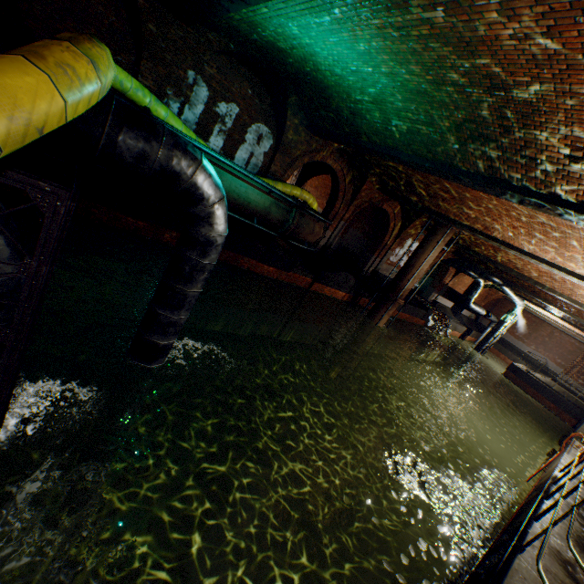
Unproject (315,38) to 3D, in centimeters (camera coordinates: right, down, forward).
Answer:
(42, -458, 529)

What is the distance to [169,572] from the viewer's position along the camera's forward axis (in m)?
5.83

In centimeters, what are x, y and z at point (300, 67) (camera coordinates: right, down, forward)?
(21, -545, 708)

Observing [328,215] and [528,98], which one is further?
[328,215]

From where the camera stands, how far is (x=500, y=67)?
357 centimetres

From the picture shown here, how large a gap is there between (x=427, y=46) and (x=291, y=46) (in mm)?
3473

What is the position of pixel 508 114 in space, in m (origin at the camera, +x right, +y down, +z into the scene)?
(3.15, -2.58, 4.24)

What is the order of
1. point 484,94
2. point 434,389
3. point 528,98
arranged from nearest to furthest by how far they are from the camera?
point 528,98, point 484,94, point 434,389

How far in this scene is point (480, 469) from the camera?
15945 mm

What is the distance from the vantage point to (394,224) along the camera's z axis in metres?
17.6

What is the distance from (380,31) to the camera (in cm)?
408

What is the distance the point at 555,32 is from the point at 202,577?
32.7ft

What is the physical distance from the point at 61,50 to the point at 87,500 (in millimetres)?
7371

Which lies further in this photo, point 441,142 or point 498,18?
point 441,142

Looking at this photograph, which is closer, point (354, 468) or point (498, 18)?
point (498, 18)

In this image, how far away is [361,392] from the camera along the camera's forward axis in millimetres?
16734

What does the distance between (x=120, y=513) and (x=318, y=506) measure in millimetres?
5500

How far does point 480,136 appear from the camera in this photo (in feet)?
16.5

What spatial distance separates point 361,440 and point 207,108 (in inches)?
574

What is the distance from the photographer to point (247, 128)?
10.7 metres

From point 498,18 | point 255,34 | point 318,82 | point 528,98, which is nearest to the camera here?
point 498,18

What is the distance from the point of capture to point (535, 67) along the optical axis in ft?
10.8

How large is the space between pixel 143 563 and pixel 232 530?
2052 millimetres
